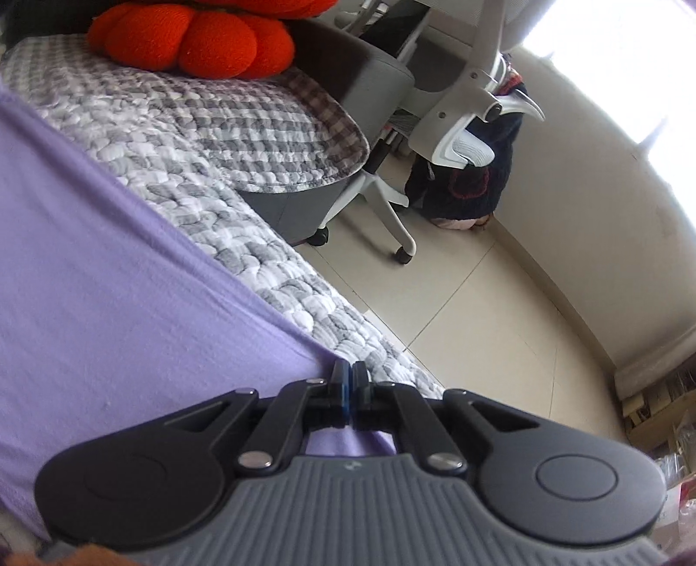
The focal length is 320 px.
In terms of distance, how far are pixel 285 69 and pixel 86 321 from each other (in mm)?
553

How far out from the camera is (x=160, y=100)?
27.2 centimetres

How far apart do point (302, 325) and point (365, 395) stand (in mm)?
78

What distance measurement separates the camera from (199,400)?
11.1 cm

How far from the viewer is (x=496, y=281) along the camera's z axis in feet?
4.584

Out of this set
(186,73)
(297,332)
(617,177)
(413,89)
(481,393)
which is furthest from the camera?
(617,177)

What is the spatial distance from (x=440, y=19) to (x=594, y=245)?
156.8 cm

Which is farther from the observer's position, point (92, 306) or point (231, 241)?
point (231, 241)

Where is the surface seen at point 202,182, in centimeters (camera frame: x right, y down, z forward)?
(-10.7, -7.7, 20.9)

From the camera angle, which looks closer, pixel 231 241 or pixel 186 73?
pixel 231 241

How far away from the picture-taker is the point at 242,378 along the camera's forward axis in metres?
0.127

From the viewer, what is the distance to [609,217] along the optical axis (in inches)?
53.11

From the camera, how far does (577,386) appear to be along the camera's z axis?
4.048ft

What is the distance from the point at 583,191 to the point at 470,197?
89.2cm

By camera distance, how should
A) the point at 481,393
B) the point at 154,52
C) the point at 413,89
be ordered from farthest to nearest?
the point at 481,393, the point at 413,89, the point at 154,52

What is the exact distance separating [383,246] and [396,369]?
2.893 ft

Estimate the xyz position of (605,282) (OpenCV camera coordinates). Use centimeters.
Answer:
(150.1, -3.6, 146.0)

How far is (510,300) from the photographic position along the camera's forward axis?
135.1 cm

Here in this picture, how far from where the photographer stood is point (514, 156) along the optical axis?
5.120ft

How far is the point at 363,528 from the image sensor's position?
0.039 metres

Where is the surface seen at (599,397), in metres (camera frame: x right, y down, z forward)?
(1.368, 0.594, 1.308)

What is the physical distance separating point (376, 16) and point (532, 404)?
4.247 ft

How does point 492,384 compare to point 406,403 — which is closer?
point 406,403
